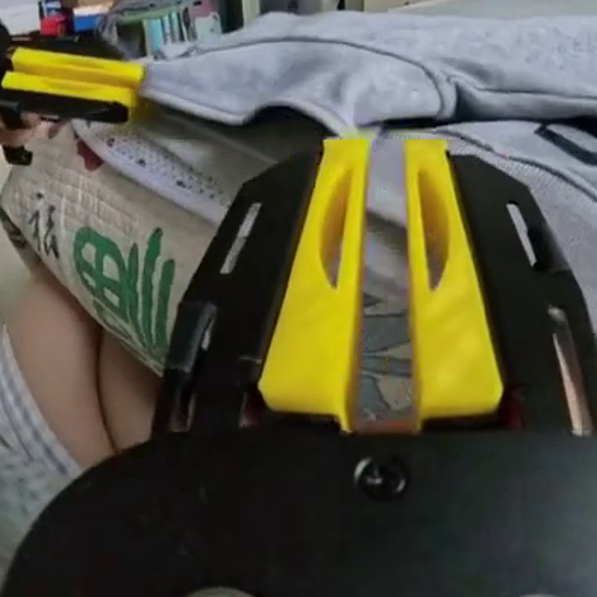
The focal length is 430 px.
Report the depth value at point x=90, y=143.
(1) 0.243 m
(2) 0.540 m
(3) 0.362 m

3

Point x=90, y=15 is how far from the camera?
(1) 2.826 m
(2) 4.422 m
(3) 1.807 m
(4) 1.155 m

3

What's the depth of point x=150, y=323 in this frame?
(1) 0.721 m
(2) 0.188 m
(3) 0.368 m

3

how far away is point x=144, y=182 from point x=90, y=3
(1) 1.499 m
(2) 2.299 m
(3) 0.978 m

2

